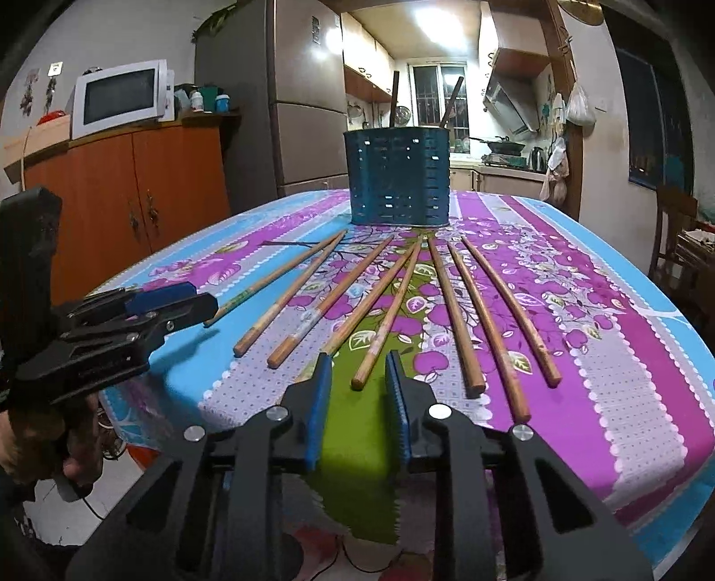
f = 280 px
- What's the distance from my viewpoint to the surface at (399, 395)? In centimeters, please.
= 9.1
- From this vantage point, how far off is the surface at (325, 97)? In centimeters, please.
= 105.3
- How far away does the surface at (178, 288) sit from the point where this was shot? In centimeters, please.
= 17.7
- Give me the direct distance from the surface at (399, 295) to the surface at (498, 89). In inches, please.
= 102.0
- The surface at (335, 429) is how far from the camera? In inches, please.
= 4.1
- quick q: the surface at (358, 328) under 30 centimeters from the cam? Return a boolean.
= True
